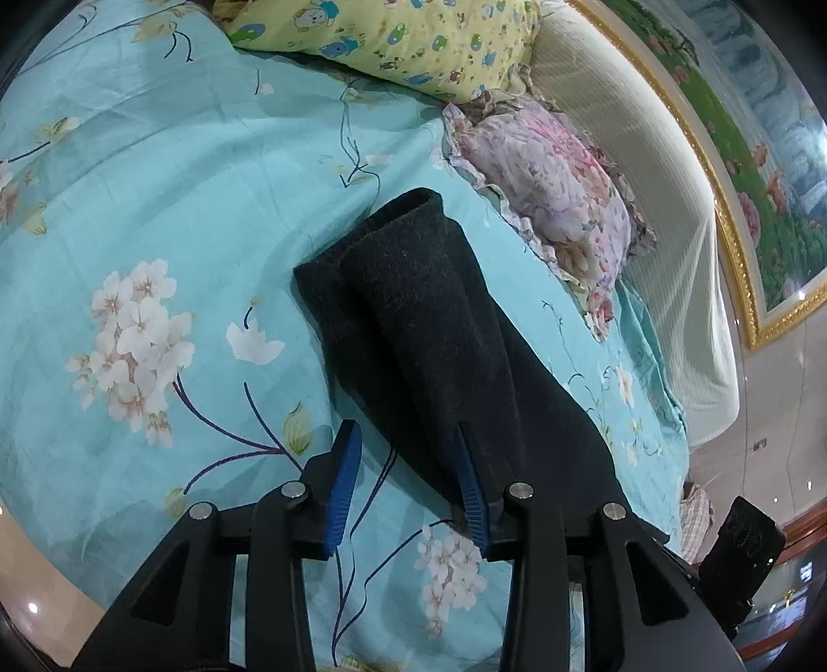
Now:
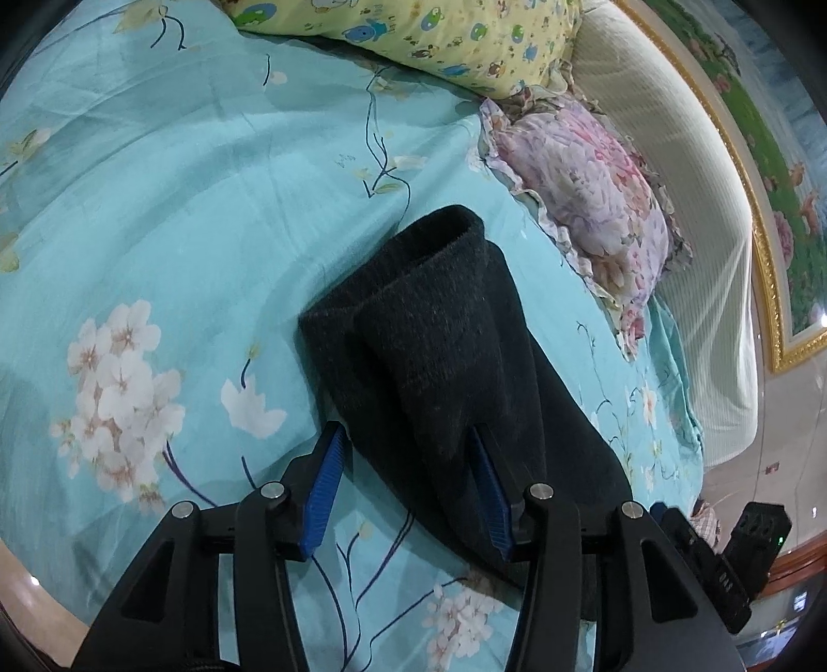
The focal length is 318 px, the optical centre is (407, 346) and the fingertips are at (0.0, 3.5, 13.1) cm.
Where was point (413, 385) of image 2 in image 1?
[391, 307]
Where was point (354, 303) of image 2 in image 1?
[337, 262]
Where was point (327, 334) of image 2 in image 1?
[318, 278]
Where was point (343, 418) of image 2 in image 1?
[330, 344]
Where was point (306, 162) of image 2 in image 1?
[291, 159]
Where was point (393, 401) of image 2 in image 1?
[372, 328]
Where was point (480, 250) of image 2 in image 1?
[440, 217]
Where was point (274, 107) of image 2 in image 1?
[264, 113]
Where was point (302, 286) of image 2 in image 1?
[294, 251]
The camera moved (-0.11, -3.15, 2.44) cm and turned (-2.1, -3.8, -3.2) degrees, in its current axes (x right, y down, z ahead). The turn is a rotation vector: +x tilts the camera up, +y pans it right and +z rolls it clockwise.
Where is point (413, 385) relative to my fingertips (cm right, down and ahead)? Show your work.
Same point in image 1: (391, 307)
Lens distortion: small
Without the rotation = (391, 307) rotated by (2.1, 3.8, 3.2) degrees = (415, 295)
Parallax in y = 295 - 385 = -90 px
Pixels from centre = 295 - 346 = -51 px
Depth = (focal length · move down - pixels from centre · move ahead) / parallax = (318 · (-3.15) - (-51) · 2.44) / (-90) = (-1001.7 - (-124.44)) / (-90) = -877.26 / (-90) = 9.7 cm
Right of the camera = (x - centre x) · depth / focal length = (413 - 407) · 9.7 / 318 = 0.2 cm
Down from the camera = (y - centre y) · depth / focal length = (385 - 346) · 9.7 / 318 = 1.2 cm
From the fingertips = (right, down, depth) - fingertips = (0.2, 1.2, 9.7) - (0.0, 3.5, 13.1) = (0.2, -2.3, -3.4) cm
Between the fingers? no
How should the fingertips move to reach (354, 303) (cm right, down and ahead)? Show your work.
Same point in image 1: (337, 262)
Lens distortion: small
Without the rotation = (337, 262) rotated by (2.1, 3.8, 3.2) degrees = (363, 247)
Parallax in y = 247 - 303 = -56 px
Pixels from centre = 247 - 346 = -99 px
Depth = (focal length · move down - pixels from centre · move ahead) / parallax = (318 · (-3.15) - (-99) · 2.44) / (-56) = (-1001.7 - (-241.56)) / (-56) = -760.14 / (-56) = 13.6 cm
Right of the camera = (x - centre x) · depth / focal length = (354 - 407) · 13.6 / 318 = -2.3 cm
Down from the camera = (y - centre y) · depth / focal length = (303 - 346) · 13.6 / 318 = -1.8 cm
From the fingertips = (right, down, depth) - fingertips = (-2.3, -1.8, 13.6) - (0.0, 3.5, 13.1) = (-2.3, -5.3, 0.5) cm
Between the fingers? no
